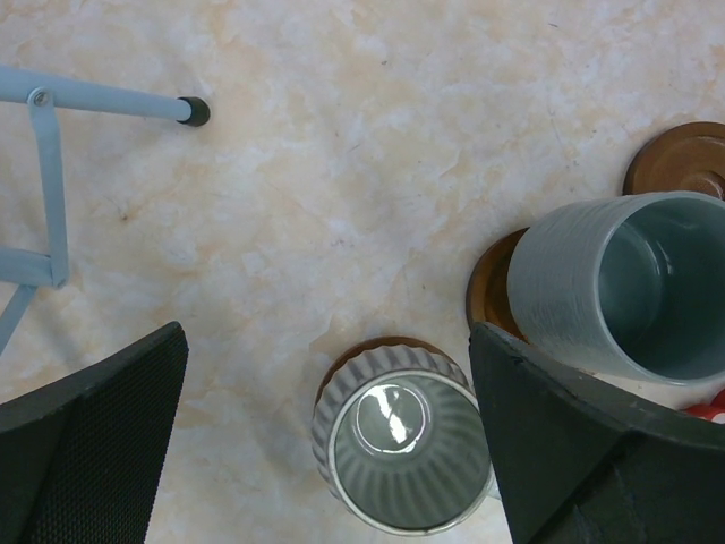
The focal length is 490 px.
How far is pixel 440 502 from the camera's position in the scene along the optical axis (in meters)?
0.273

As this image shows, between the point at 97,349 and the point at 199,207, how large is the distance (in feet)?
0.390

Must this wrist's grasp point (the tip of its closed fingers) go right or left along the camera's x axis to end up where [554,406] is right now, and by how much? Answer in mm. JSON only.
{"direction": "right", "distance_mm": 48}

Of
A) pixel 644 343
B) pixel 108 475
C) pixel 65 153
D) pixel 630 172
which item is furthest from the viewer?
pixel 630 172

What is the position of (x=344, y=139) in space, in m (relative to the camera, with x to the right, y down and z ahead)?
(-0.013, -0.093, 0.347)

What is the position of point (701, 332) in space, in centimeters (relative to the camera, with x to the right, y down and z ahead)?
(17.6, 3.2, 26.6)

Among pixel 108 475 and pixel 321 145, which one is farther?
pixel 321 145

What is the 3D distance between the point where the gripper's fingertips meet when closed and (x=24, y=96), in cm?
15.6

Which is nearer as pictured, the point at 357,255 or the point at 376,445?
the point at 376,445

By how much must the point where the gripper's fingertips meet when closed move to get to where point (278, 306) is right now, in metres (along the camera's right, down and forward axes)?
(-0.047, 0.004, 0.185)

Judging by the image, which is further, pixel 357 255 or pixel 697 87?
pixel 697 87

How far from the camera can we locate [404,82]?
355 millimetres

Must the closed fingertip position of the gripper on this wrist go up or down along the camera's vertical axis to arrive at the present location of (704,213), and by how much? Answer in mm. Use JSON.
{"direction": "up", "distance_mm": 47}

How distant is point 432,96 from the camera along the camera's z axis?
356 mm

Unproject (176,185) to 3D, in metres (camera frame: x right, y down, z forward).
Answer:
(-0.131, -0.061, 0.333)

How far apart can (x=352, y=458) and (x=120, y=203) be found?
233 millimetres

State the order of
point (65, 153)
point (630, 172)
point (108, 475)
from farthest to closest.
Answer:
1. point (630, 172)
2. point (65, 153)
3. point (108, 475)

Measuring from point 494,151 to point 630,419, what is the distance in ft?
0.987

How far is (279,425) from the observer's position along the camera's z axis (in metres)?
0.327

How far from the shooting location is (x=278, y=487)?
12.74 inches

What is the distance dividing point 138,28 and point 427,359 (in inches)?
12.03

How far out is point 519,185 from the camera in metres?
0.356

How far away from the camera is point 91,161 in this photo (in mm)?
329

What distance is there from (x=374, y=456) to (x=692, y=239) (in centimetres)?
22.0

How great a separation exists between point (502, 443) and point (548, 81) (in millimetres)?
317

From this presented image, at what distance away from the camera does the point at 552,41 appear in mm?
368

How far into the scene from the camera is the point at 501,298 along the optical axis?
338 mm
